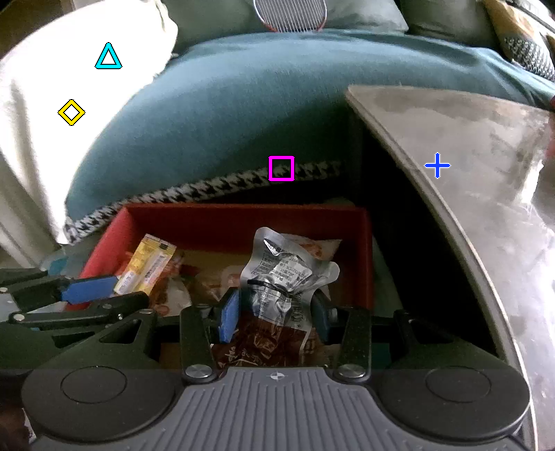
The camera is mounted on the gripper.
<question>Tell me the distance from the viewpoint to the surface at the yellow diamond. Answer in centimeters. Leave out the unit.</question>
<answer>23.1</answer>
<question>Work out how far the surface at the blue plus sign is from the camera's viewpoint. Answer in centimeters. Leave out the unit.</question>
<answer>13.7</answer>
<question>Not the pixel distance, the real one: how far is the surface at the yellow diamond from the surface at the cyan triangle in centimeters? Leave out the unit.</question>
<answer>14.7</answer>
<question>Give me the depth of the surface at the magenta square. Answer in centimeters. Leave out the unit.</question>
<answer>27.9</answer>
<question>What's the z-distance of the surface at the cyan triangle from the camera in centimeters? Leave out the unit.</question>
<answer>28.3</answer>
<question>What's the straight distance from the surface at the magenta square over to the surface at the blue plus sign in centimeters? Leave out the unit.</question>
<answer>17.4</answer>
